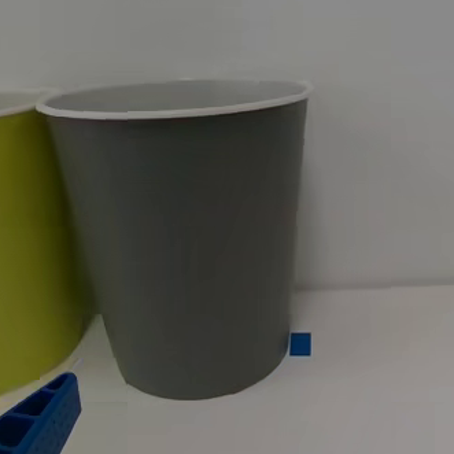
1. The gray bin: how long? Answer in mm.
285 mm
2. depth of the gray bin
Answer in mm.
369 mm
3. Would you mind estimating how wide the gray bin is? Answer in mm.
166 mm
